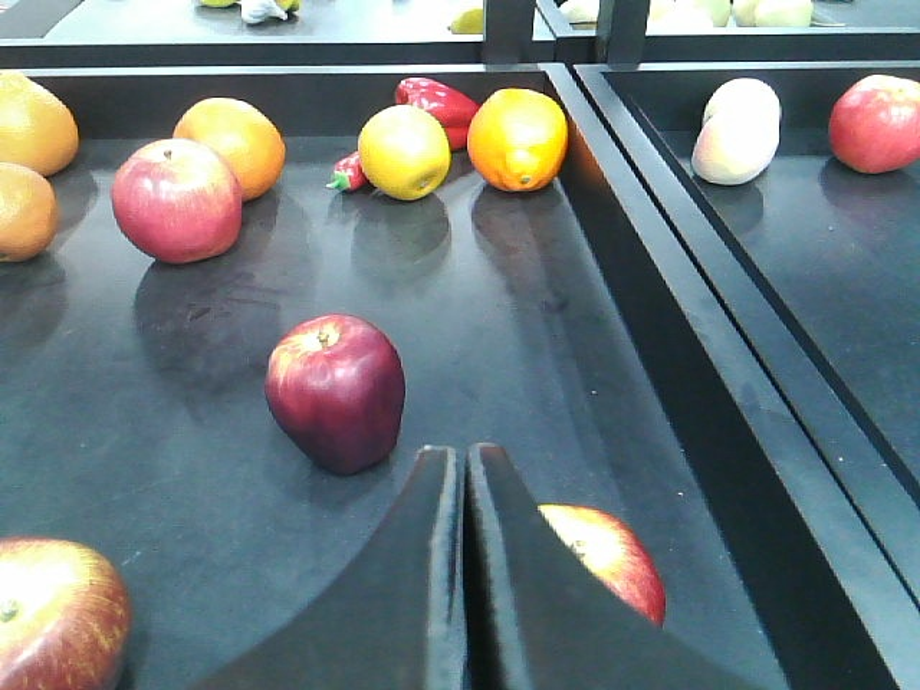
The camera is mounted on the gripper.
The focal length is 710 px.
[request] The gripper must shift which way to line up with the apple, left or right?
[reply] left
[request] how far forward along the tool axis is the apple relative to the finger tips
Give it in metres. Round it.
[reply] 0.22 m
